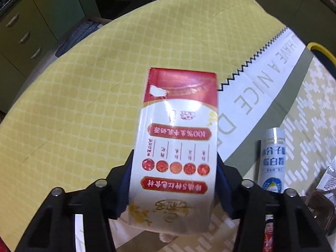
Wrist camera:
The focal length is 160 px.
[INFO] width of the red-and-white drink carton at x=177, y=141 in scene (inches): 2.0
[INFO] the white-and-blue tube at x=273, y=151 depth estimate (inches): 4.1
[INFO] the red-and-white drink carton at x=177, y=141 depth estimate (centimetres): 9.6
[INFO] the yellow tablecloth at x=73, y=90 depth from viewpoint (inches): 5.3
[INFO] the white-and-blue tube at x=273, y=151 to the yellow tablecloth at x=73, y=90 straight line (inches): 7.6
